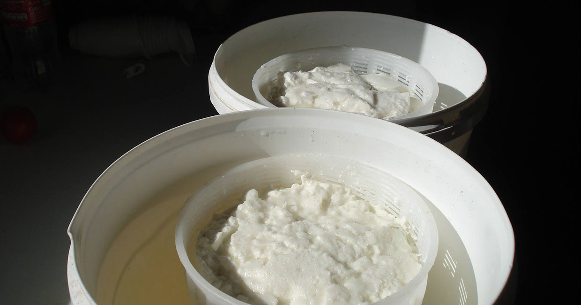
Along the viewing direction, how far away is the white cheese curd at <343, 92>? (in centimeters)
Estimated at 65.9cm.
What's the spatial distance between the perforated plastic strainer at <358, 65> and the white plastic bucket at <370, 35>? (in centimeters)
5.0cm or so.
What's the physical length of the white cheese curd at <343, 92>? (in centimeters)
14.8cm end to end.
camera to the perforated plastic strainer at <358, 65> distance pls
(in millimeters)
Around 751mm.
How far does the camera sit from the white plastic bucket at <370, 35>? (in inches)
Its depth is about 30.6in.
